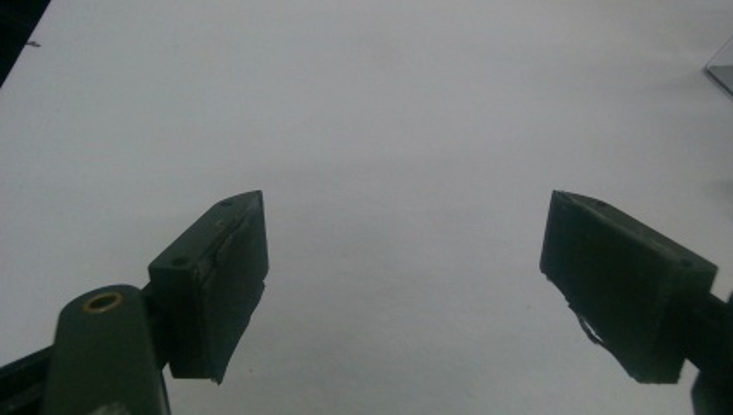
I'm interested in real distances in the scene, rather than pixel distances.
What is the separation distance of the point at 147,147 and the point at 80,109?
0.152 feet

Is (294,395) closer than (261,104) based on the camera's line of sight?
Yes

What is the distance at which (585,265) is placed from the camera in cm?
8.3

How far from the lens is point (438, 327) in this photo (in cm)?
13.5

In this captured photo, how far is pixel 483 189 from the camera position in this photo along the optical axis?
0.175 m

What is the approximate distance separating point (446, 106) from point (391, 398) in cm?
15.1

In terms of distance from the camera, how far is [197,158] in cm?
17.2

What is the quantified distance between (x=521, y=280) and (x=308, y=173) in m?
0.101

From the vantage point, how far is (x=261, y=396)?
11.8cm

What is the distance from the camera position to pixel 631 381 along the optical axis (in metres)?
0.130

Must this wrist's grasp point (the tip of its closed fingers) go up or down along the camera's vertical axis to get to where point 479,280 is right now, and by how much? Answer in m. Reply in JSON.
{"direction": "down", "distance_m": 0.027}

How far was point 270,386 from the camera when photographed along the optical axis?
4.71 inches

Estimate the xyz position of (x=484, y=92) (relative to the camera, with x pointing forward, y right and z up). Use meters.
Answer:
(0.217, 0.069, 0.067)

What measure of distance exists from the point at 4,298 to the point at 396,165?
157mm

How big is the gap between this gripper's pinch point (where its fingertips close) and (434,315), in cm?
4.8

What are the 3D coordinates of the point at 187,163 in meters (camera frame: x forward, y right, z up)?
(0.170, -0.081, 0.020)

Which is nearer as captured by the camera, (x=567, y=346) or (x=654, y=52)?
(x=567, y=346)

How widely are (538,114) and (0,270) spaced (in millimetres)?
251

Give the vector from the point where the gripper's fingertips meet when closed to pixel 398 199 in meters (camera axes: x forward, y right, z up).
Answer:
(0.056, 0.004, 0.006)

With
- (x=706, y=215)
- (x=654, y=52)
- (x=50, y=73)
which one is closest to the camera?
(x=706, y=215)

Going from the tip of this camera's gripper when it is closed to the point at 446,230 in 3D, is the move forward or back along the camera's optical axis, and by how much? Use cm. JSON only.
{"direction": "forward", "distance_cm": 4.8}

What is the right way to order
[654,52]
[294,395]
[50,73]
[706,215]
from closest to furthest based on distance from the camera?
[294,395] → [706,215] → [50,73] → [654,52]

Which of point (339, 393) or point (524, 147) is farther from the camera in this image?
point (524, 147)

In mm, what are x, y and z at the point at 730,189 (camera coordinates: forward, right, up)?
(188, 183, 9)

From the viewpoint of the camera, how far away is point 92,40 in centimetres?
21.7

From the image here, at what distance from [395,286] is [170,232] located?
0.092 m

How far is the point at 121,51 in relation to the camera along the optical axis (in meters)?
0.213
